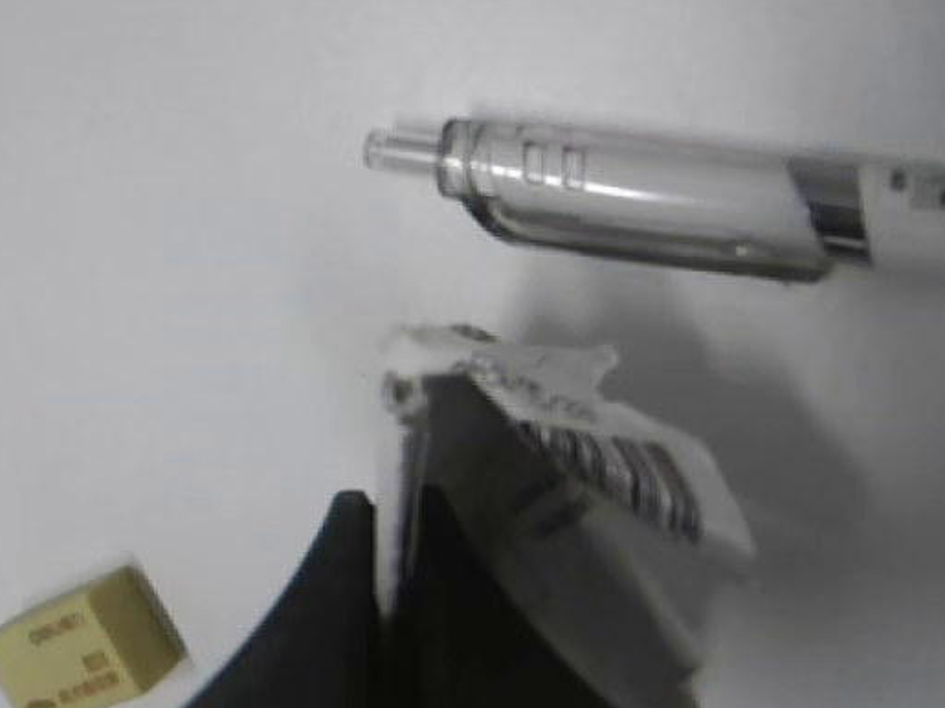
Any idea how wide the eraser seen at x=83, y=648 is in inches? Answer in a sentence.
The eraser seen at x=83, y=648 is roughly 0.9 inches across.

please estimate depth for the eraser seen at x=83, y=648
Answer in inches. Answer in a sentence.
The eraser seen at x=83, y=648 appears at a camera distance of 6.3 inches.

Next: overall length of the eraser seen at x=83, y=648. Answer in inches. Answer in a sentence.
The actual length of the eraser seen at x=83, y=648 is close to 1.3 inches.

